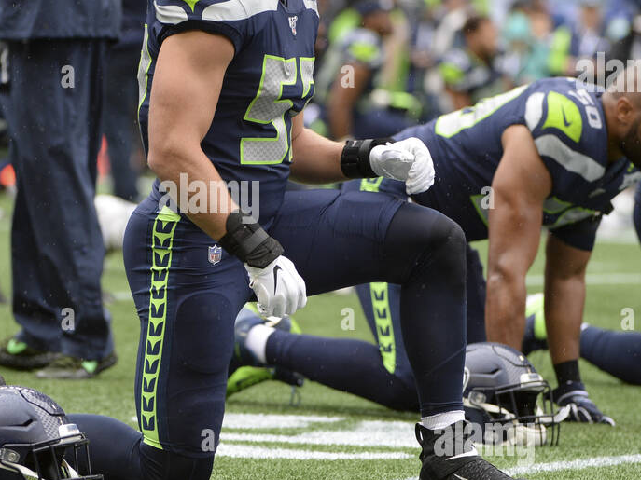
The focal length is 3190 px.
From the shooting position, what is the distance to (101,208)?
18108 millimetres

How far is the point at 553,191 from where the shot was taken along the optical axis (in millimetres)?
9938

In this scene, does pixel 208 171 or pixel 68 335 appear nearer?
pixel 208 171

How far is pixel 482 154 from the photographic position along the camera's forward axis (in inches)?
404

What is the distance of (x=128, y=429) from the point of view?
782 centimetres

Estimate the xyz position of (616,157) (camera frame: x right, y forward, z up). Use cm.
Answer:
(91, 992, 25)

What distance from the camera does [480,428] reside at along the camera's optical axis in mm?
9146

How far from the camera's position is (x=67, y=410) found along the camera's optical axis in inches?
398

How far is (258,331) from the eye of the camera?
35.5 feet

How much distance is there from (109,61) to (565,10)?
1969cm

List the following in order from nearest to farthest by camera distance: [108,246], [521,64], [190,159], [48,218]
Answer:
[190,159] → [48,218] → [108,246] → [521,64]

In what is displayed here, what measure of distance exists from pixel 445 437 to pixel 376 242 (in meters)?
0.49

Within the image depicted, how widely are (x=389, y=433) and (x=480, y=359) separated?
51cm

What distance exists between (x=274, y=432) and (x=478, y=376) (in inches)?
30.8

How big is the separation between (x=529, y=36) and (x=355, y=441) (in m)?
24.3

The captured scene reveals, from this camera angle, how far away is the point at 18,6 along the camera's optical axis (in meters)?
11.7

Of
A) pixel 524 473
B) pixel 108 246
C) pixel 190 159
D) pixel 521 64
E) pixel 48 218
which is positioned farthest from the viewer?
pixel 521 64

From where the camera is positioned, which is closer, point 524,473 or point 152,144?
point 152,144

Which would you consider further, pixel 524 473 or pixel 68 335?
pixel 68 335

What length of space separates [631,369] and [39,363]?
2329 millimetres

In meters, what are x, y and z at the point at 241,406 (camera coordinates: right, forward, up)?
(-0.27, 10.98, -0.57)

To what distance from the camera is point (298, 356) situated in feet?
35.0

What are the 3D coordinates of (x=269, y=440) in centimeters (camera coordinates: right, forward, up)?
(-15, 945, -59)
